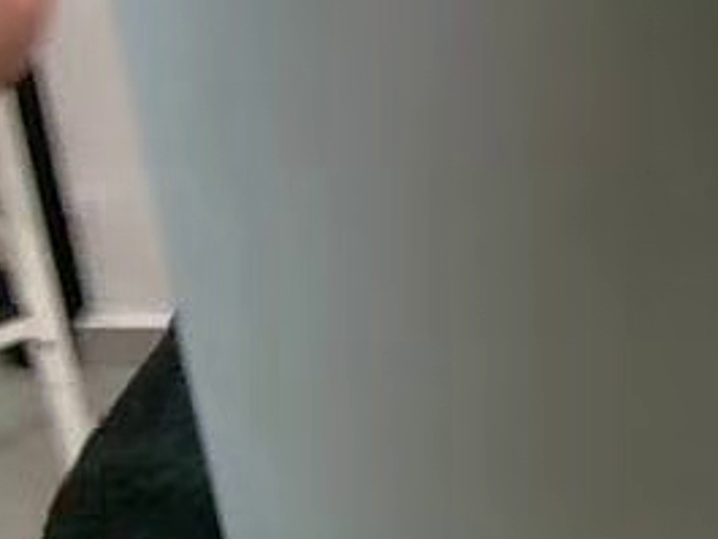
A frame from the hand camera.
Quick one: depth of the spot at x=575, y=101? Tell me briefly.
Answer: 3.7 centimetres or so.
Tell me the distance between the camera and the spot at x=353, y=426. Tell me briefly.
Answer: The spot at x=353, y=426 sits about 5.2 centimetres away.
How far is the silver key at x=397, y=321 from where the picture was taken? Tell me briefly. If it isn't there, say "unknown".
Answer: unknown
